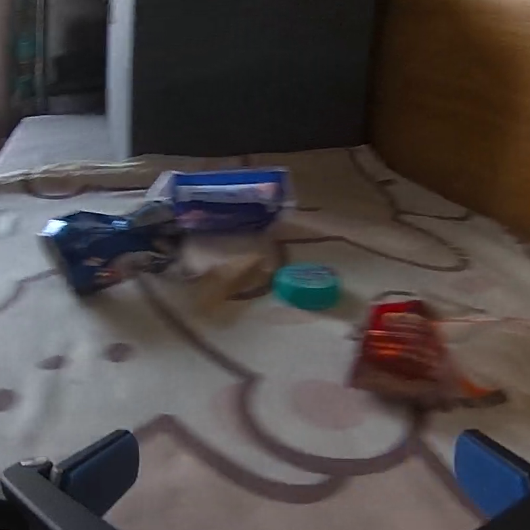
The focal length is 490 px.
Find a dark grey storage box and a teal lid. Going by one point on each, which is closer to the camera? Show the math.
Dark grey storage box: pixel (243, 48), depth: about 57.5 cm
Teal lid: pixel (309, 285), depth: about 36.6 cm
Compare the depths: 36.6 < 57.5
Answer: teal lid
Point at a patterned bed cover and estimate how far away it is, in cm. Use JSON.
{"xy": [157, 381], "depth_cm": 28.0}
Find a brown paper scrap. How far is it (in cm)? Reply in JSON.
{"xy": [224, 271], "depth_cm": 38.0}
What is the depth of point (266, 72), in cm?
60.5
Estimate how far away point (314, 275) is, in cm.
37.8
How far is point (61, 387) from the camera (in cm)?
26.2
